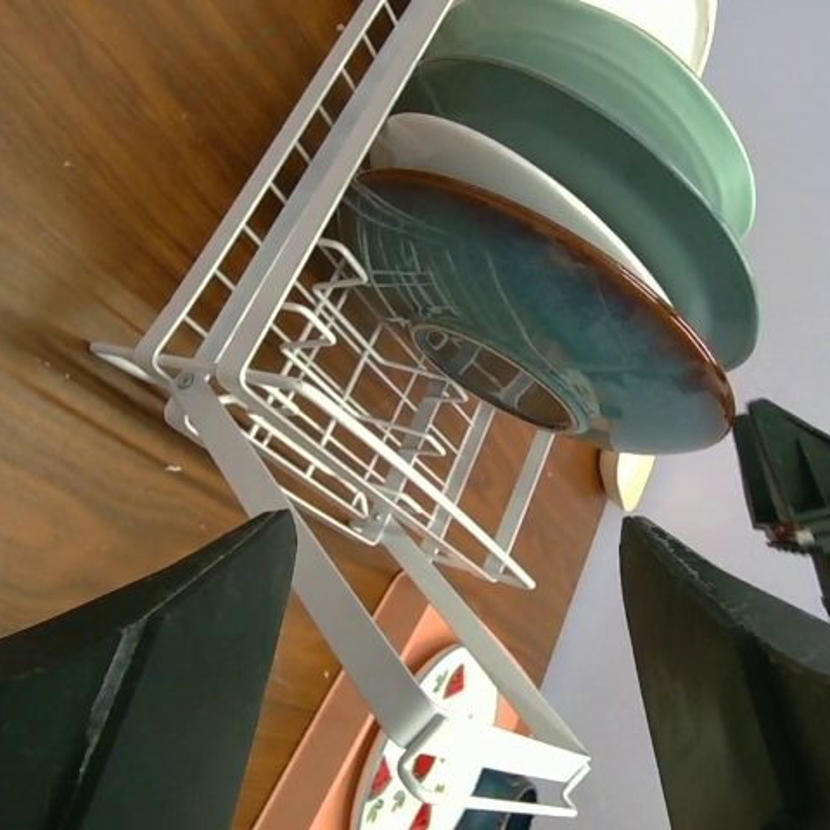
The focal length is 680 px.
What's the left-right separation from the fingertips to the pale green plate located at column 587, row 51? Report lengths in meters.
It's 0.051 meters to the right.

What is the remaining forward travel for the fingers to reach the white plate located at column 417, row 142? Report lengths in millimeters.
Still 184 millimeters.

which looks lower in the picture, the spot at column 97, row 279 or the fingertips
The fingertips are lower in the picture.

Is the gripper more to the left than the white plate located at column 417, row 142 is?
No

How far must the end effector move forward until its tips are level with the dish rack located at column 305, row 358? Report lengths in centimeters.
Looks like 21.3 centimeters.

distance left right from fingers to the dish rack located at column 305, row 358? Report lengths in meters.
From here, 0.101 meters to the left.

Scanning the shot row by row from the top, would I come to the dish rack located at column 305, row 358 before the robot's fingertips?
Yes.

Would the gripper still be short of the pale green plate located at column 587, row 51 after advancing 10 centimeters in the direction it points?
Yes

